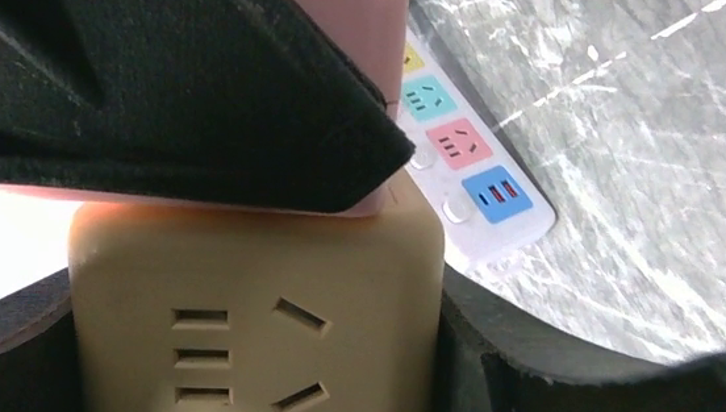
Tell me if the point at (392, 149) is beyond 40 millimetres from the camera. Yes
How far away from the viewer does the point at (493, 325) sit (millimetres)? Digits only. 89
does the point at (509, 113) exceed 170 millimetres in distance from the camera Yes
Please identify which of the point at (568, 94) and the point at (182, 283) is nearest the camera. point at (182, 283)
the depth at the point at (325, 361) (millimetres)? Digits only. 85
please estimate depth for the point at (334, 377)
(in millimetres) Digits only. 86
